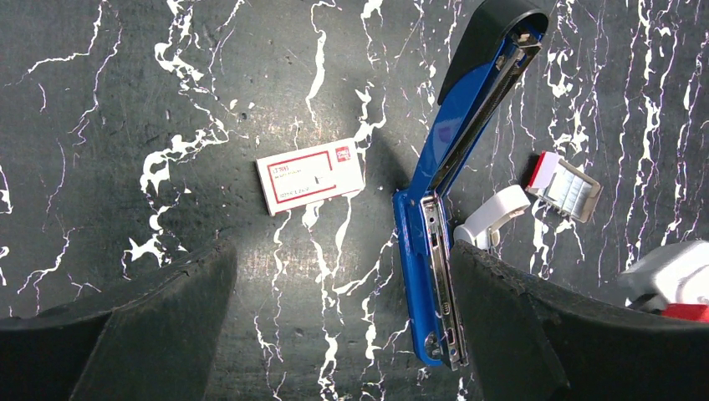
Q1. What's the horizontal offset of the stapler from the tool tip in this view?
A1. 2.7 inches to the right

